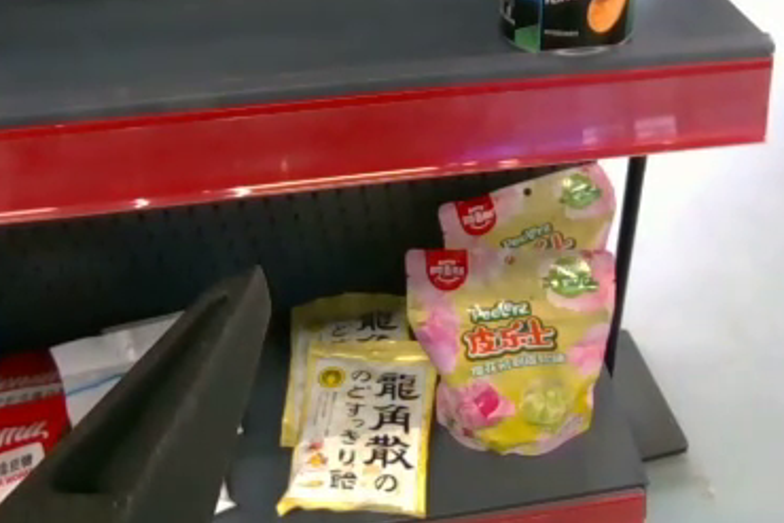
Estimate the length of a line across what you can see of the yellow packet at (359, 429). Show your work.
Actual size ≈ 12.2 cm
Opposite edges: (301, 425), (428, 435)
Size in pixels = √((428 - 301)² + (435 - 425)²) = 127 px
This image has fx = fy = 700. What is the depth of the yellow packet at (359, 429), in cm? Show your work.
Depth = focal length · actual size / size in pixels = 700 · 12.2 / 127 = 67.2 cm
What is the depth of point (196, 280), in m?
0.77
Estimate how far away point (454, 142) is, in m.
0.33
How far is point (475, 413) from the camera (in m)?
0.64
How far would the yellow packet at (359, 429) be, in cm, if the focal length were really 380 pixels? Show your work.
Depth = focal length · actual size / size in pixels = 380 · 12.2 / 127 = 36.5 cm
